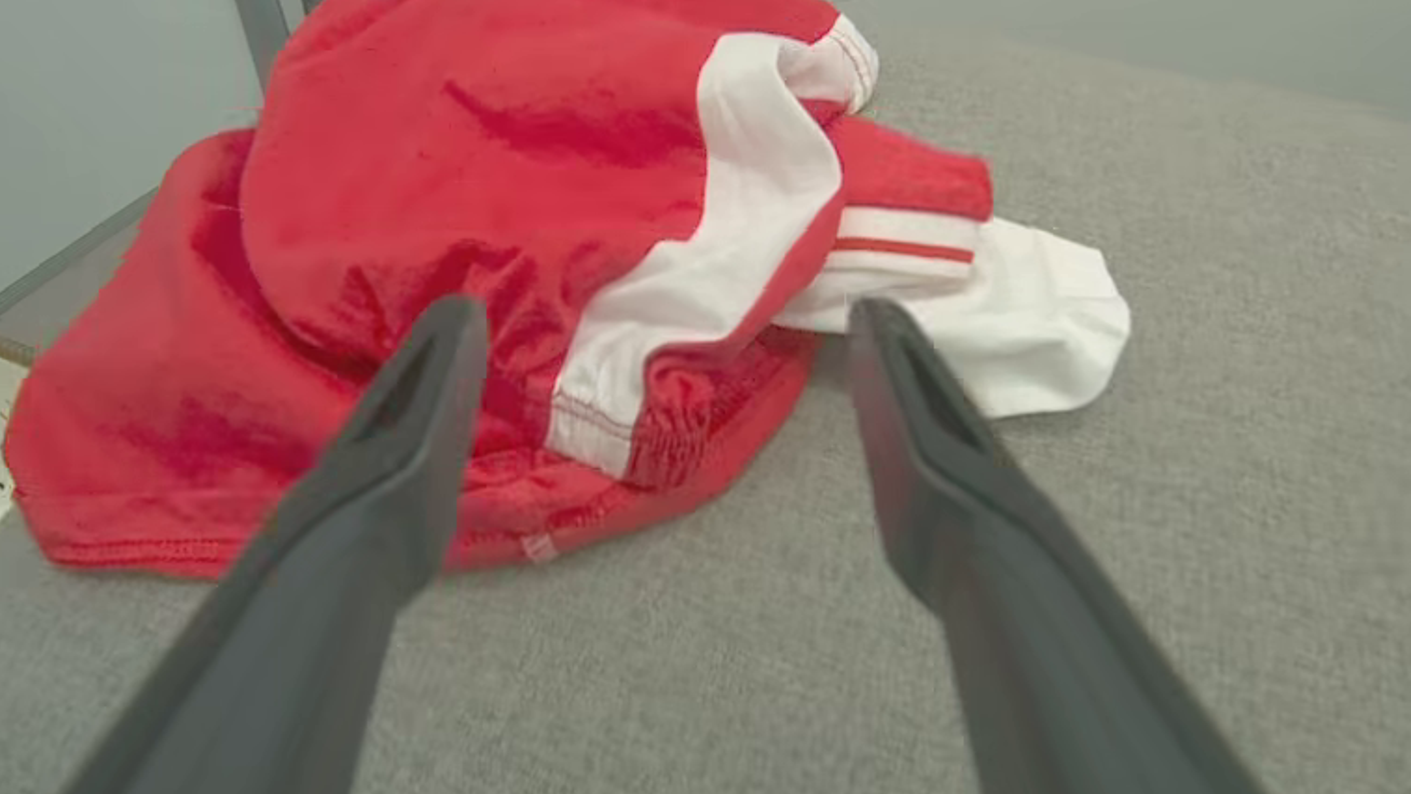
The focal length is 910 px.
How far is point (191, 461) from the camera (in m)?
0.23
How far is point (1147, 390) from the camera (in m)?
0.25
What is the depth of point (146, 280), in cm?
25.7
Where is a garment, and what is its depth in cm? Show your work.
Location: (565, 138)
Edge pixels: (21, 395), (907, 137)
Size in pixels = √((907 − 21)² + (395 − 137)²) = 923 px
True size ≈ 25.7 cm
Depth = focal length × true size ÷ size in pixels = 910 × 25.7 ÷ 923 = 25.3 cm
